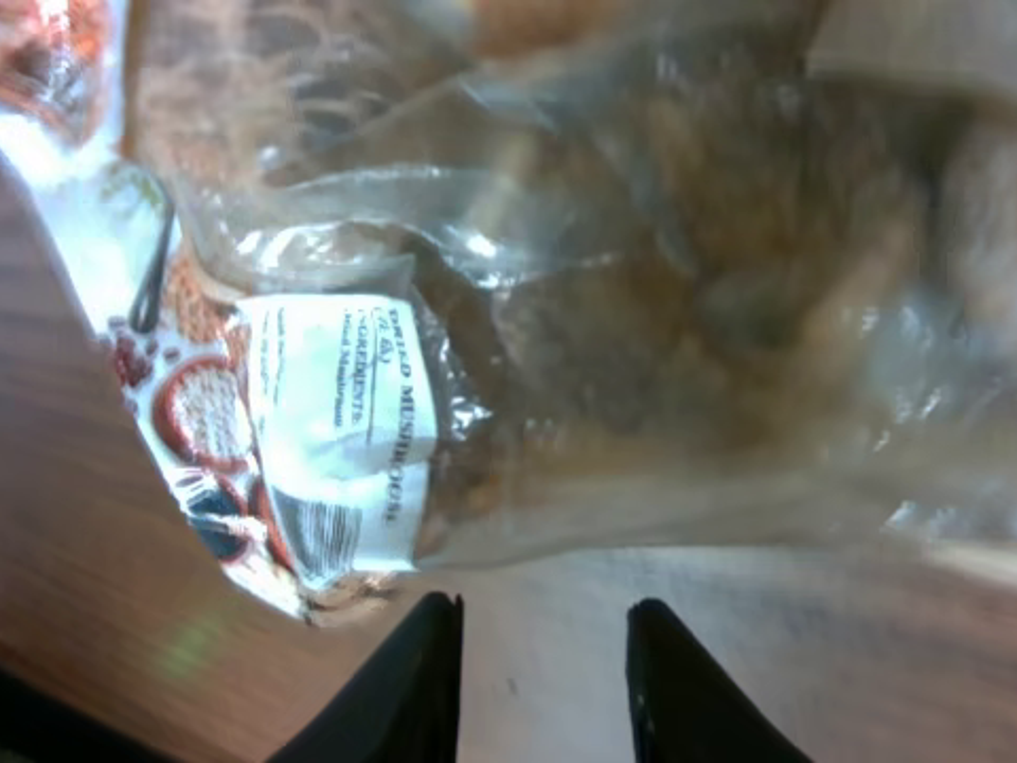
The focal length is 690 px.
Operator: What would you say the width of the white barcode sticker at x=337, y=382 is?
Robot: 2.7 cm
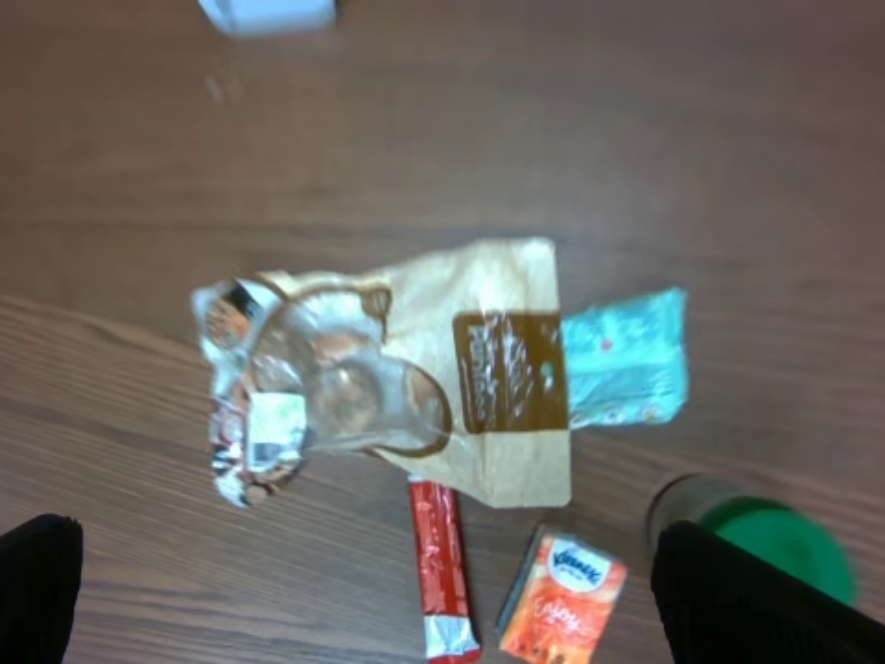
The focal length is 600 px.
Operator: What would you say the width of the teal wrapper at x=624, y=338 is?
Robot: 6.4 cm
